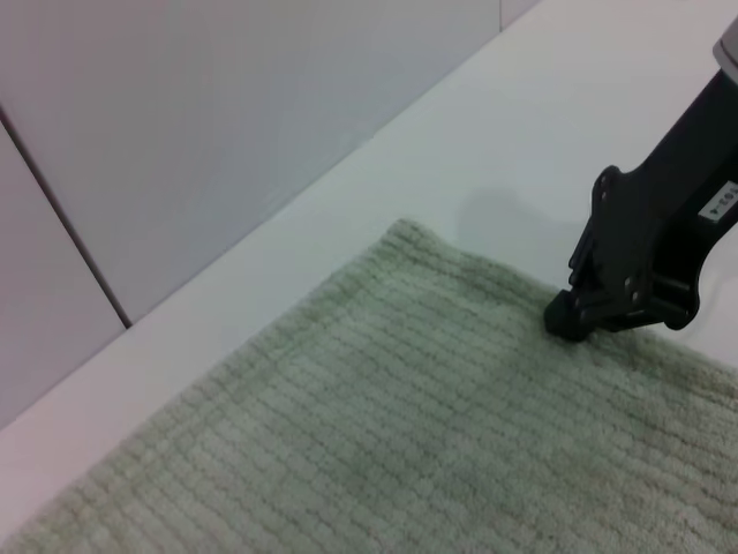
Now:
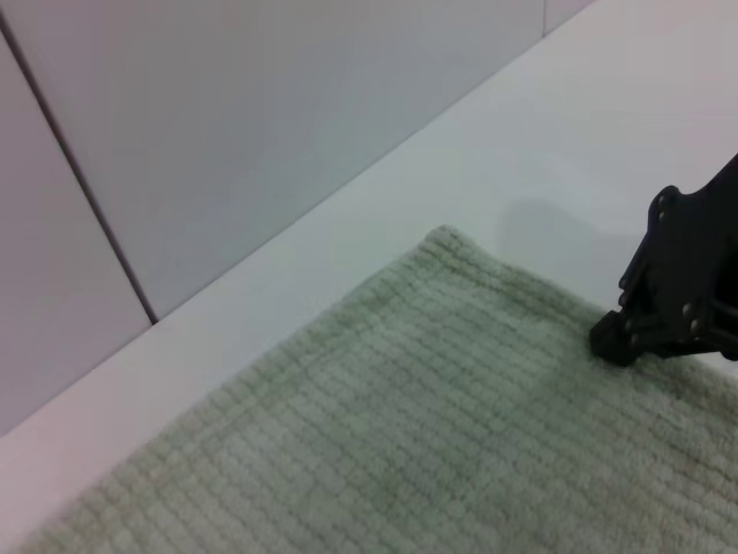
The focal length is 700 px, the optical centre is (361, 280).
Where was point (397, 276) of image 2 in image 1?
[361, 269]
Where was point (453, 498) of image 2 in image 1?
[422, 476]
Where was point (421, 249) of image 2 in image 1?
[383, 243]
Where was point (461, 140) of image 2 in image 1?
[421, 137]
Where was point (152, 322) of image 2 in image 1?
[126, 326]
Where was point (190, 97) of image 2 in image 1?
[148, 103]
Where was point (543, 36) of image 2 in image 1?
[496, 34]
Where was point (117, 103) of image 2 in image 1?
[75, 110]
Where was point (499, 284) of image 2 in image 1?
[459, 271]
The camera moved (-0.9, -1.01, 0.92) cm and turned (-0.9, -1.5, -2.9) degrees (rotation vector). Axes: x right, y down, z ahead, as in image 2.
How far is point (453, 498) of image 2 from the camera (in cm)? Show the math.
Same point in image 1: (422, 476)
Lens distortion: small
Without the rotation = (422, 476) rotated by (0.9, 1.5, 2.9) degrees = (430, 468)
Shift in y = 468 - 498 = -30 px
Pixels from centre = 468 - 280 = 188 px
Depth = (focal length · move down - pixels from centre · move ahead) / shift = (700 · (-1.01) - 188 · 0.92) / (-30) = (-707 - 172.96) / (-30) = -879.96 / (-30) = 29.3 cm
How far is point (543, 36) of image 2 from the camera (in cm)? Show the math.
Same point in image 1: (496, 34)
Lens distortion: small
Without the rotation = (496, 34) rotated by (0.9, 1.5, 2.9) degrees = (529, 28)
Shift in x = 529 - 543 = -14 px
Pixels from centre = 529 - 361 = 168 px
Depth = (focal length · move right - pixels from centre · move ahead) / shift = (700 · (-0.9) - 168 · 0.92) / (-14) = (-630 - 154.56) / (-14) = -784.56 / (-14) = 56.0 cm
